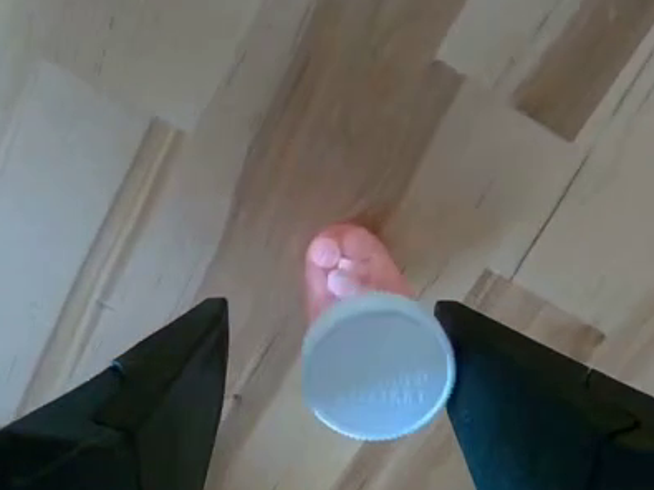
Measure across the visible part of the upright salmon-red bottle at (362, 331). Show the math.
True span ≈ 2.3 cm
Opposite edges: (308, 331), (442, 331)
Apparent span = 442 - 308 = 134 px
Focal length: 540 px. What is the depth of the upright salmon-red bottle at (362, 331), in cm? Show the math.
Depth = focal length · true span / apparent span = 540 · 2.3 / 134 = 9.3 cm
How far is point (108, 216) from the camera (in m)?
0.149
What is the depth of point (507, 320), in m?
0.158
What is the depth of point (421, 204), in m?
0.148
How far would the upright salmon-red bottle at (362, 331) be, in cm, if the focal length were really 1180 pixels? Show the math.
Depth = focal length · true span / apparent span = 1180 · 2.3 / 134 = 20.3 cm
